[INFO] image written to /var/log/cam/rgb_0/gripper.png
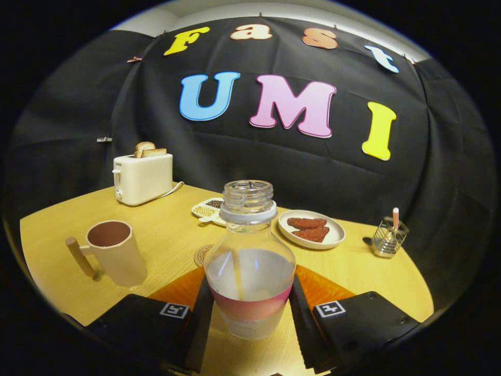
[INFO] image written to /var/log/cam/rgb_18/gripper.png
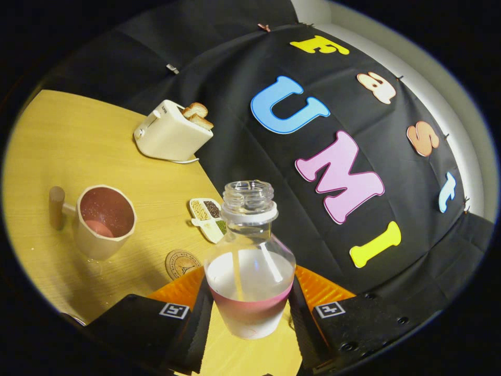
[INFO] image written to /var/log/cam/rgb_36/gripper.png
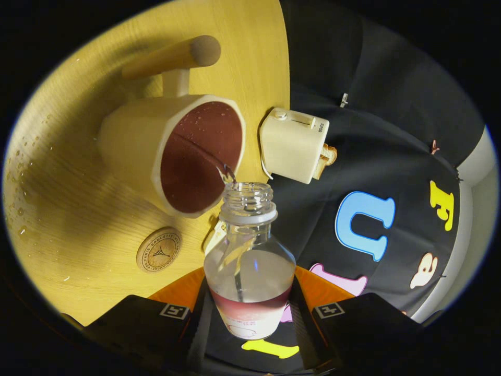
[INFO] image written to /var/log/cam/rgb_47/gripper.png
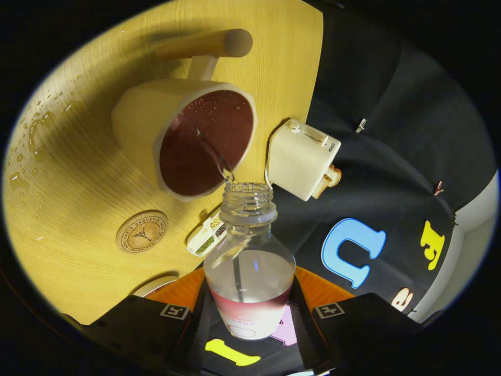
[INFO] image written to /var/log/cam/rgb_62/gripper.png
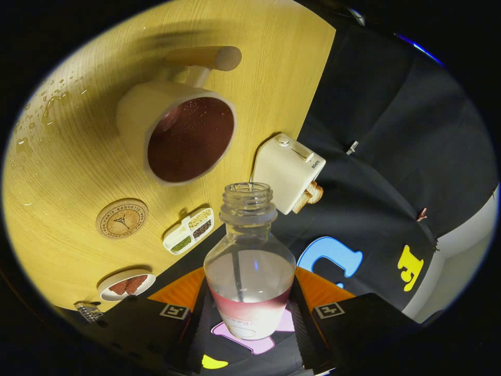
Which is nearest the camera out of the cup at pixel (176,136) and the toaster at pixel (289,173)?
the cup

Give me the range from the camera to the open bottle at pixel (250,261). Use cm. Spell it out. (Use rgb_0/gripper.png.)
nine centimetres

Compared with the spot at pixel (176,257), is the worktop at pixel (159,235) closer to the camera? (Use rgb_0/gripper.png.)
no

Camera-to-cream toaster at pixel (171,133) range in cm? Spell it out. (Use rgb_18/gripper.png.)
thirty-nine centimetres

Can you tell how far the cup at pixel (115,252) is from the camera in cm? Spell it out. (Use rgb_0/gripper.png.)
fifteen centimetres

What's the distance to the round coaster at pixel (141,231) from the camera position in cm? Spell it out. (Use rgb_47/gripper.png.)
twenty centimetres

